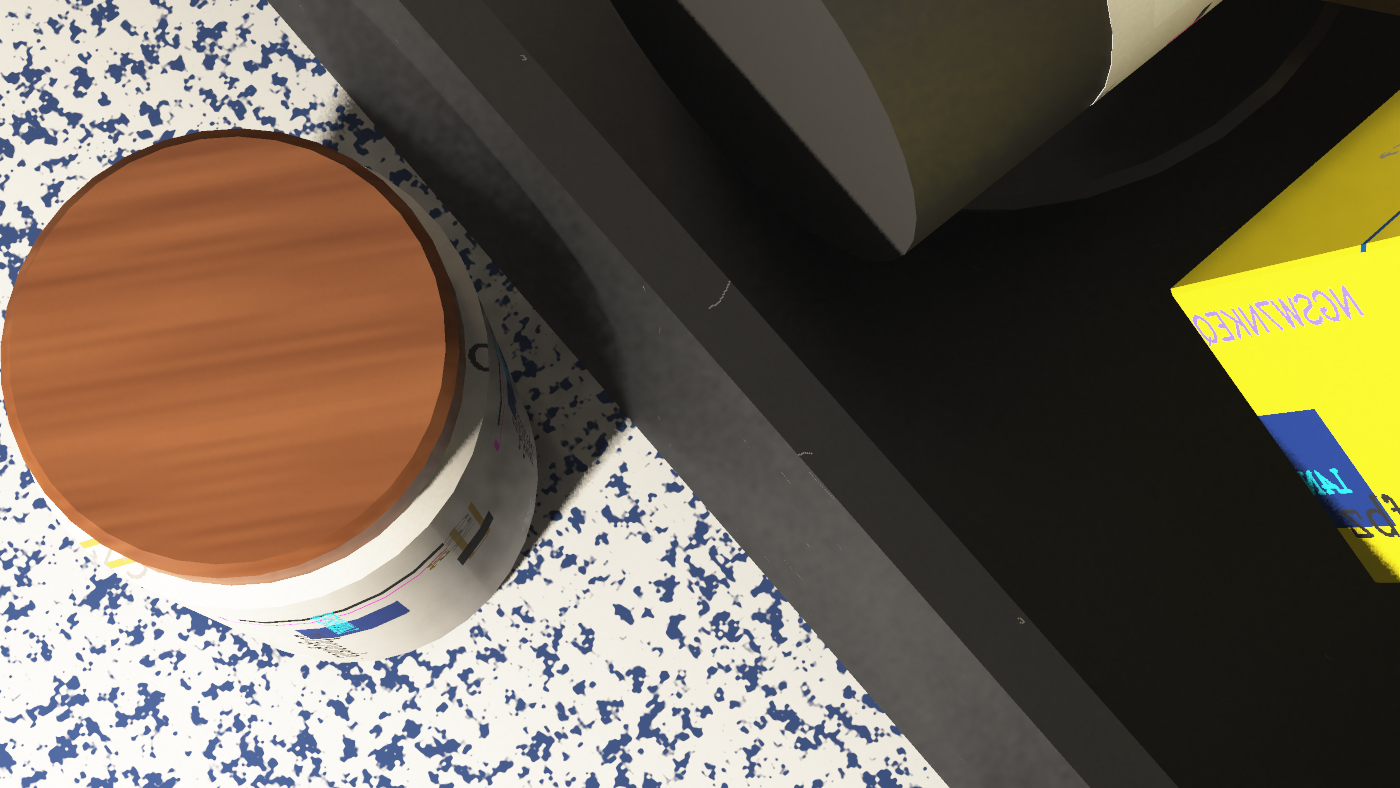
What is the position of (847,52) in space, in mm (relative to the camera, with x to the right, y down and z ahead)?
(21, -48, 337)

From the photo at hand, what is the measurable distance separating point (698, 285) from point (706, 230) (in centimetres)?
17.5

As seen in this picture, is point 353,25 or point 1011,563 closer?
point 353,25

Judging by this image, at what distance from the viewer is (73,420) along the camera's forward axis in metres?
0.38

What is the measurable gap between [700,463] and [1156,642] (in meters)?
0.11

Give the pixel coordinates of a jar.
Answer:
(270, 396)

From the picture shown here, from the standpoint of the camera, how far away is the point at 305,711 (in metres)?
0.52

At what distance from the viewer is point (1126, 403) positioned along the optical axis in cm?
52.6

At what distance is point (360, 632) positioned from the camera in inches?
18.02

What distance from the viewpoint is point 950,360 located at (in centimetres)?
52.8

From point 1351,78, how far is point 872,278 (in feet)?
0.39

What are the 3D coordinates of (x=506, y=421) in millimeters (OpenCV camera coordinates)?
(-36, 5, 440)

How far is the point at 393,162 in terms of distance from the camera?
0.54 m

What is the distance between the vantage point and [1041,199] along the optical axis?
0.47 metres

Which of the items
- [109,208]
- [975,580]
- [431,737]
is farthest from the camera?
[431,737]

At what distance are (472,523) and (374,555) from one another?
0.04 meters

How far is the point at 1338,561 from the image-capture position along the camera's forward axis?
0.52m

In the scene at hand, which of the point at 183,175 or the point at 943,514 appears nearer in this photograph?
the point at 183,175
